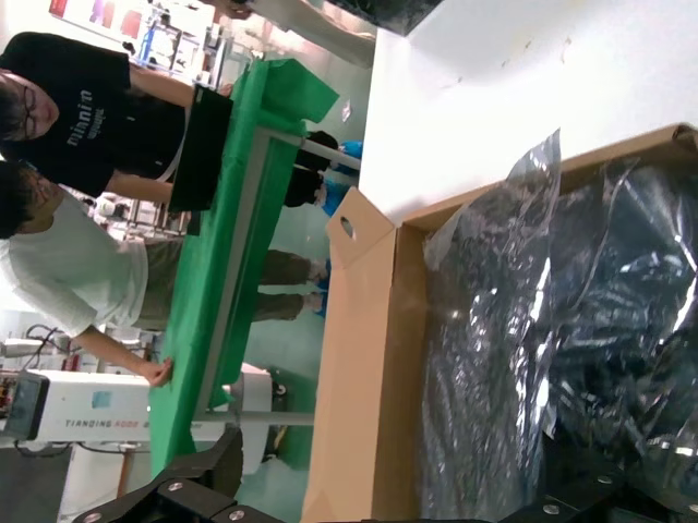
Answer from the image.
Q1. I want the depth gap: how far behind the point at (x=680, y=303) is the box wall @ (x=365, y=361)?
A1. 16.3 cm.

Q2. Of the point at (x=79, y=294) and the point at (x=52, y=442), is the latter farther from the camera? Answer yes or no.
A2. Yes.

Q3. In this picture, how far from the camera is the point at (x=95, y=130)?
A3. 128.3 cm.

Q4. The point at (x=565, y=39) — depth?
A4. 27.3 cm.

